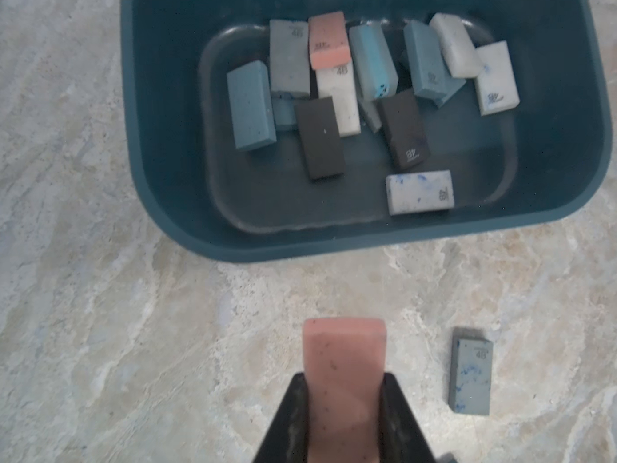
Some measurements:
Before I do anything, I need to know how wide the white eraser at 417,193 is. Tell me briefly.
About 2.4 centimetres, judging by the image.
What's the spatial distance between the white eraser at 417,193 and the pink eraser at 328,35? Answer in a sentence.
The distance is about 10.9 centimetres.
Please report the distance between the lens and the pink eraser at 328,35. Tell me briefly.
18.7 centimetres or so.
